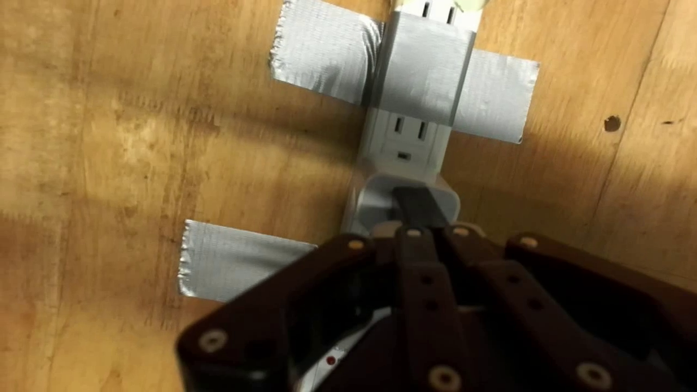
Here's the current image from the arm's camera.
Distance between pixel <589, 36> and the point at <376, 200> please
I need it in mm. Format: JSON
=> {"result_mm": 167}
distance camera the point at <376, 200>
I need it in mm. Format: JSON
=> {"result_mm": 177}
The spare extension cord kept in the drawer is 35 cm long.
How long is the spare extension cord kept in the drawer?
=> 35 cm
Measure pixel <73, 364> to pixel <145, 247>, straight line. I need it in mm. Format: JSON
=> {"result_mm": 91}
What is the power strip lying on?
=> The power strip is lying on a wooden surface.
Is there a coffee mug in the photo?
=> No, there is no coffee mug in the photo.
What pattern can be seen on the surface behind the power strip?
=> Wood grain
